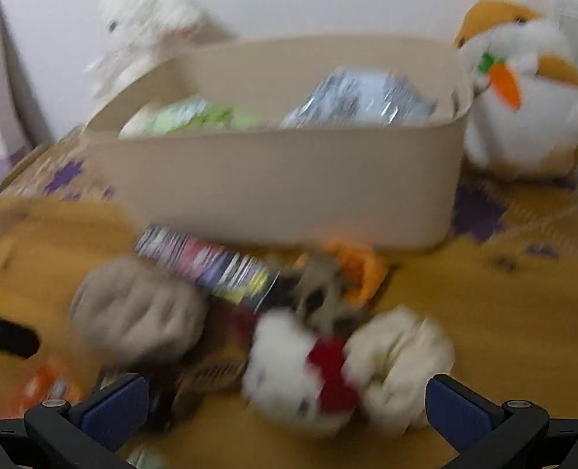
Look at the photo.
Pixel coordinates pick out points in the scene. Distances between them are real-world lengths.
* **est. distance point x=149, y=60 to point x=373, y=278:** 35.3 cm
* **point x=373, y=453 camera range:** 23.9 cm
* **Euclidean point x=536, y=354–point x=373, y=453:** 13.9 cm
